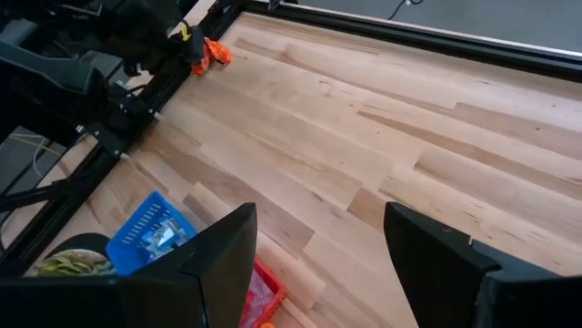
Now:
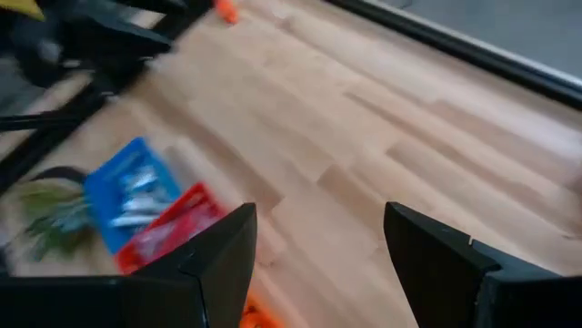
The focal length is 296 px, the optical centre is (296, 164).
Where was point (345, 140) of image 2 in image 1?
[368, 161]
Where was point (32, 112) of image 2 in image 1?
[42, 184]
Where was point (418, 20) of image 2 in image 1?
[420, 28]
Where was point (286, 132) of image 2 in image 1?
[305, 162]
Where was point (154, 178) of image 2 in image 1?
[176, 231]
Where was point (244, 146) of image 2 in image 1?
[263, 184]
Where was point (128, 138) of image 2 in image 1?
[144, 195]
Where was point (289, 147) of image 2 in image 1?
[311, 177]
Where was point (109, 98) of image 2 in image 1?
[120, 156]
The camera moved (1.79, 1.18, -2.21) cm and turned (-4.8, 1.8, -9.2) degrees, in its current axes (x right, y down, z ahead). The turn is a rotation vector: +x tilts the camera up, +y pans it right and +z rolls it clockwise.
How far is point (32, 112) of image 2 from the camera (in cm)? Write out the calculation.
In image 1: (42, 184)
Lens distortion: small
With the camera's turn undone = (42, 184) rotated by (4.8, -1.8, 9.2) degrees = (27, 117)
Disparity in x = 27 - 32 = -5 px, too small to triangulate
Depth ≈ 67.8 cm
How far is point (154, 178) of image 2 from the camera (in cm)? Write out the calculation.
In image 1: (176, 231)
Lens distortion: small
With the camera's turn undone = (176, 231) rotated by (4.8, -1.8, 9.2) degrees = (159, 186)
Disparity in y = 186 - 178 = 8 px, too small to triangulate
Depth ≈ 45.2 cm
